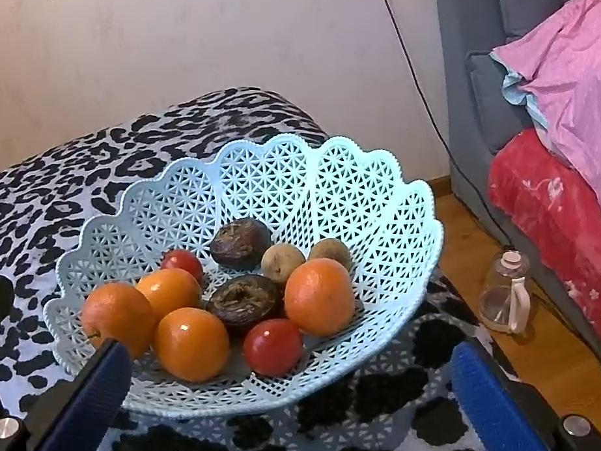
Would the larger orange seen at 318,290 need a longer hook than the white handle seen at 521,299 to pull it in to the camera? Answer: no
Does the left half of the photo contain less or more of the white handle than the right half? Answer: less
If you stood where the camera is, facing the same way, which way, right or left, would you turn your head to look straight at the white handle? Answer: right
